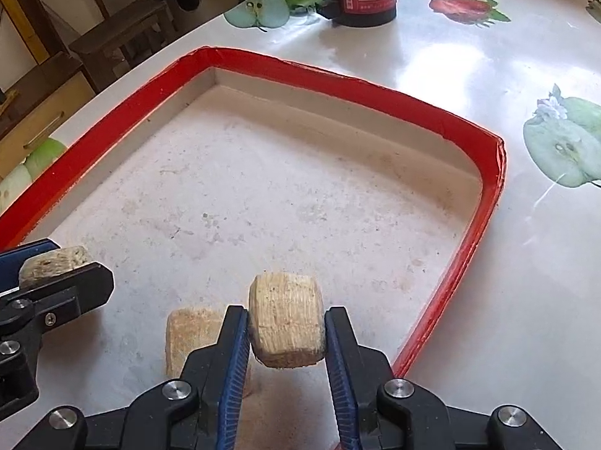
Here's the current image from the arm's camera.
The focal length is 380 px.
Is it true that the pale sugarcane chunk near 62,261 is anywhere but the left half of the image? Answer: No
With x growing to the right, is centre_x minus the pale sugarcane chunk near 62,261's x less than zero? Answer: No
